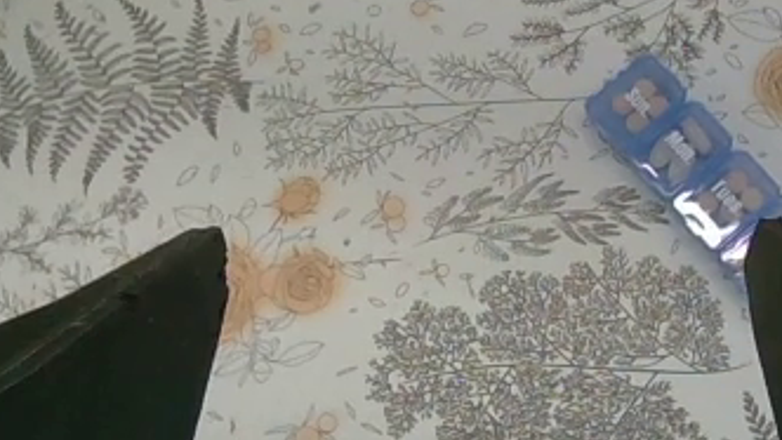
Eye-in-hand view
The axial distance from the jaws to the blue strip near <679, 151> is 6.5 in.
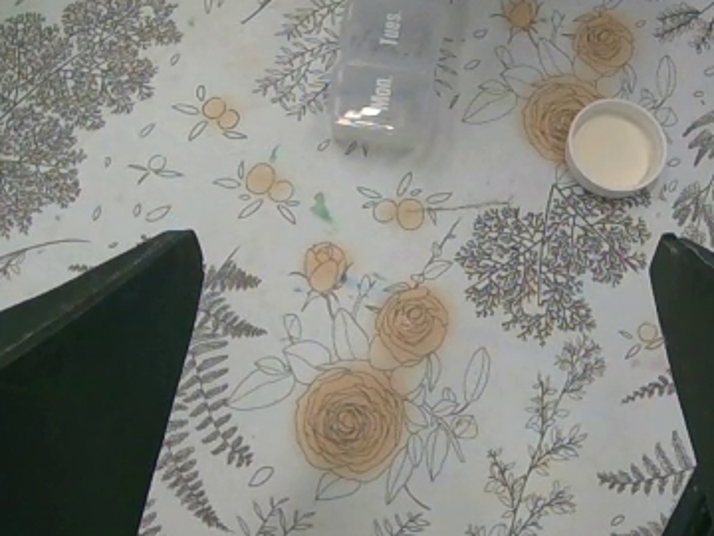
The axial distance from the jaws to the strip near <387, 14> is 6.3 in.
